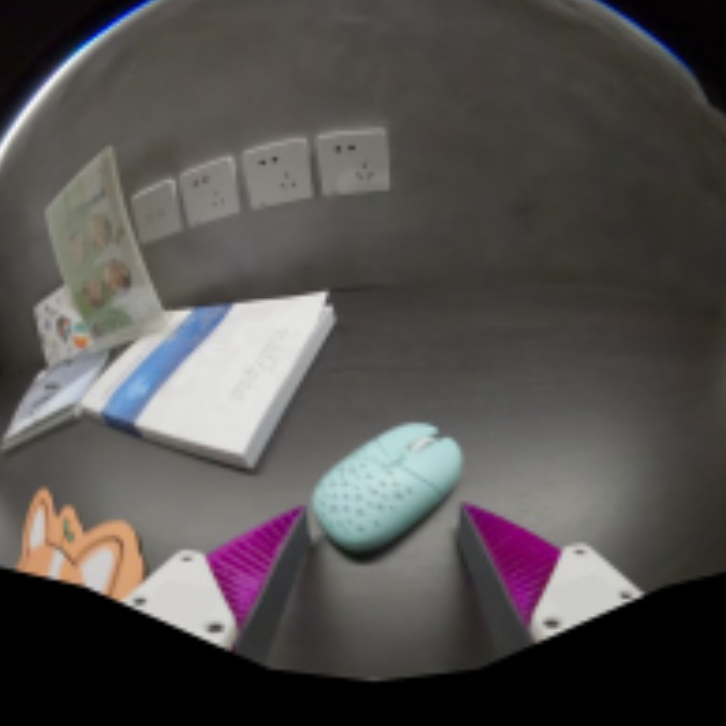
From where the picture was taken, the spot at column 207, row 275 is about 45.8 cm away.
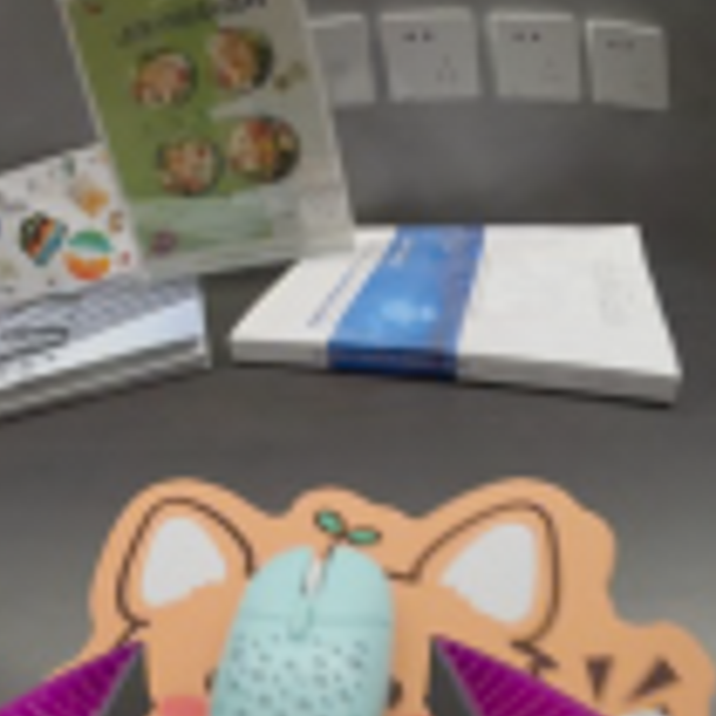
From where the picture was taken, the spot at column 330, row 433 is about 33.8 cm away.
